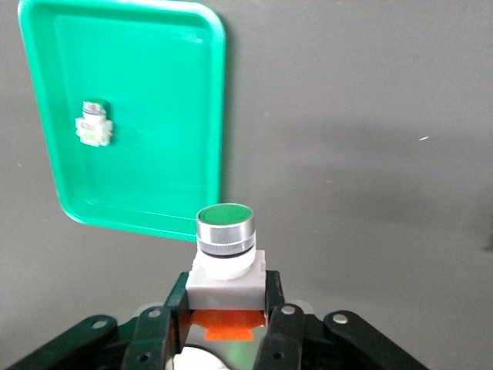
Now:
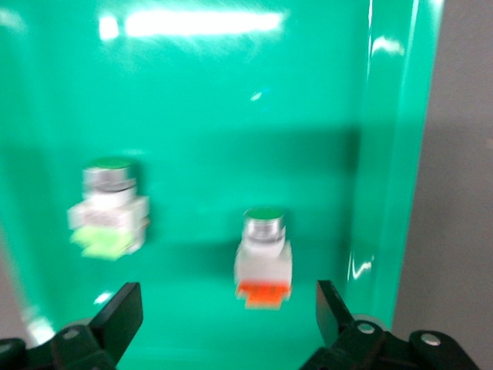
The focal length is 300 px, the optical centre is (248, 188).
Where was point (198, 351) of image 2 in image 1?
[136, 210]
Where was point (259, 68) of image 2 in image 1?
[164, 65]
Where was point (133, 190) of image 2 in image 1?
[105, 116]
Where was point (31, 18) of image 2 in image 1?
[64, 29]
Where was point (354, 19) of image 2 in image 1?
[205, 48]
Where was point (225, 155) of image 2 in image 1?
[150, 104]
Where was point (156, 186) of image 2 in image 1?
[118, 116]
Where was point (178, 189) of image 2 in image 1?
[128, 119]
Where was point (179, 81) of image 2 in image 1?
[129, 66]
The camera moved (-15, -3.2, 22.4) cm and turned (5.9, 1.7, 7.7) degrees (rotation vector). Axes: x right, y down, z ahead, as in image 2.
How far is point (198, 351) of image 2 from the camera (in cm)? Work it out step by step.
In image 1: (136, 210)
Lens distortion: small
Corrected for the turn = (136, 210) rotated by (-5.9, -1.7, -7.7) degrees = (130, 258)
Parallax in y = 258 - 351 = -93 px
Pixels from centre = 258 - 188 = 70 px
Depth = (focal length * move down - pixels from centre * move ahead) / parallax = (300 * (-3.2) - 70 * 22.4) / (-93) = (-960 - 1568) / (-93) = -2528 / (-93) = 27.2 cm
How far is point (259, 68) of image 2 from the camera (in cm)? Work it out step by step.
In image 1: (164, 65)
Lens distortion: small
Corrected for the turn = (164, 65) rotated by (-5.9, -1.7, -7.7) degrees = (144, 111)
Parallax in x = 144 - 259 = -115 px
Pixels from centre = 144 - 248 = -104 px
Depth = (focal length * move right - pixels from centre * move ahead) / parallax = (300 * (-15) - (-104) * 22.4) / (-115) = (-4500 - (-2329.6)) / (-115) = -2170.4 / (-115) = 18.9 cm
